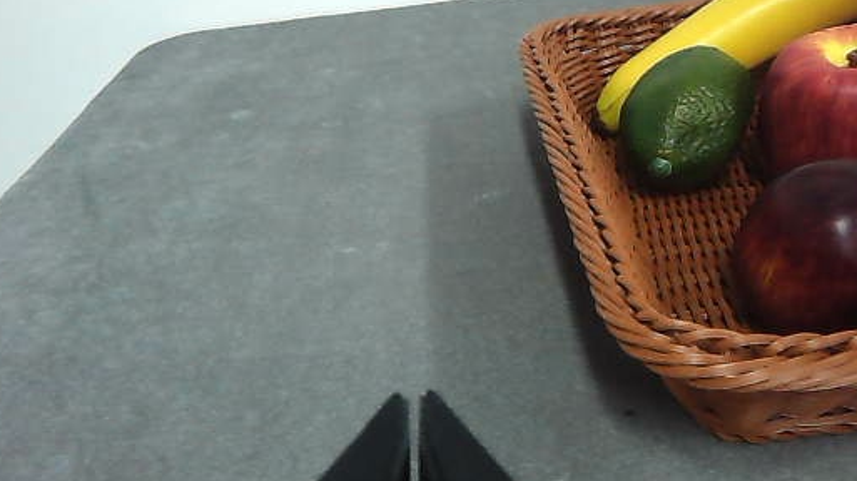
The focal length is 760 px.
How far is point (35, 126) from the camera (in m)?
0.77
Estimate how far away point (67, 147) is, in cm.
52.3
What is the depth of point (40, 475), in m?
0.28
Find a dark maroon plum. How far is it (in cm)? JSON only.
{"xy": [837, 244], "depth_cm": 24.0}
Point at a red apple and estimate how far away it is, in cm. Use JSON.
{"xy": [849, 97], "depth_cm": 29.9}
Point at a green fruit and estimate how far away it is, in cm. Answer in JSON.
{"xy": [687, 116], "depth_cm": 33.2}
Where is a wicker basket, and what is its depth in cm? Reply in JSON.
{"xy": [654, 308], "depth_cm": 22.1}
